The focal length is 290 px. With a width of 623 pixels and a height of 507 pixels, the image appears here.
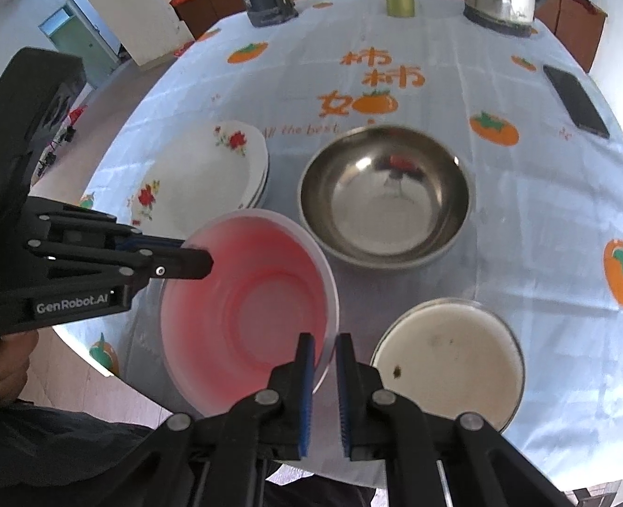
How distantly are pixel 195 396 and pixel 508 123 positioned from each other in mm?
414

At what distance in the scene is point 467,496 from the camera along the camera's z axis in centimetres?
4.2

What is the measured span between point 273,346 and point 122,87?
4854 mm

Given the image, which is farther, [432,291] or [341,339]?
[432,291]

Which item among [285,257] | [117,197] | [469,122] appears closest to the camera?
[285,257]

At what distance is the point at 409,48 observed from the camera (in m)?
0.362

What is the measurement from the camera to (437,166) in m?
0.203

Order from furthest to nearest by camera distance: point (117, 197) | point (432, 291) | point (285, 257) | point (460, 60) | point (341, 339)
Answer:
point (117, 197)
point (460, 60)
point (432, 291)
point (285, 257)
point (341, 339)

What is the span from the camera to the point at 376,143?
22.9 cm

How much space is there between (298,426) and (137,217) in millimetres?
310

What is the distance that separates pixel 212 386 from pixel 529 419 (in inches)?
9.66

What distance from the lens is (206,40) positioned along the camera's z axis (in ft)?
1.982

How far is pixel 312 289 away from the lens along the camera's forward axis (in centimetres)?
17.3

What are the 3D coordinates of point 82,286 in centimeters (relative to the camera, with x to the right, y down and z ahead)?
(-8.9, 1.1, 8.4)

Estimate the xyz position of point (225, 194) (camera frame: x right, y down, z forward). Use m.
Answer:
(-0.092, -0.063, 0.294)

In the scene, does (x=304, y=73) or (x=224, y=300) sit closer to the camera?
(x=224, y=300)

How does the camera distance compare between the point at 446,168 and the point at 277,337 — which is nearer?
the point at 277,337

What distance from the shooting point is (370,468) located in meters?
0.173

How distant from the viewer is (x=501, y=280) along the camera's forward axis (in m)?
0.204

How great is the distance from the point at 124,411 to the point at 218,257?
1.513 m

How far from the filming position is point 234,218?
0.519 ft

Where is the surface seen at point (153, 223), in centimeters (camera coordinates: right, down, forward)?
(-18.2, -3.7, 29.3)

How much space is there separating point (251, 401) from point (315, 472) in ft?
0.566
